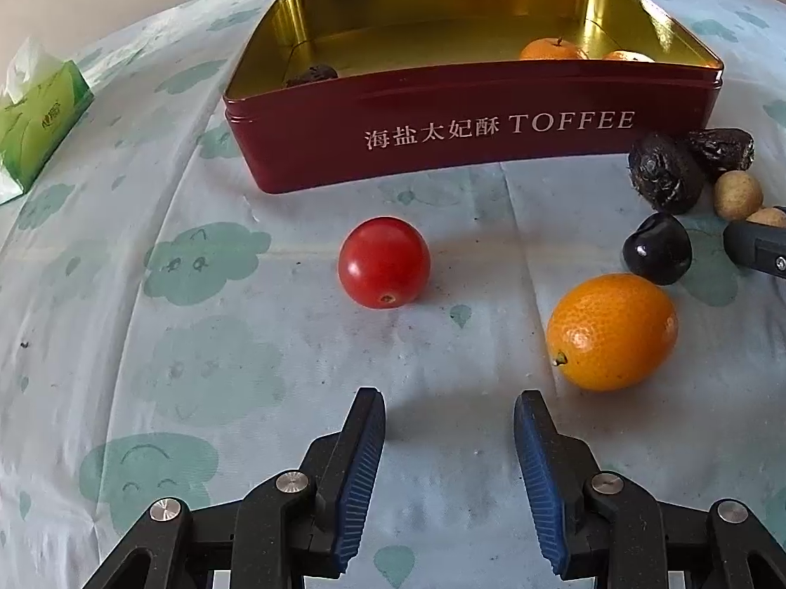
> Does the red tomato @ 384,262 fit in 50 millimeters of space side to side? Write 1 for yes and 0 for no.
1
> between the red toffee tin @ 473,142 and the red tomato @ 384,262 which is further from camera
red toffee tin
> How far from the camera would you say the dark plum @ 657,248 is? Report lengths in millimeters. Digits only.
138
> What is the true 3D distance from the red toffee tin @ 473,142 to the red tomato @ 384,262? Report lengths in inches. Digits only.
3.0
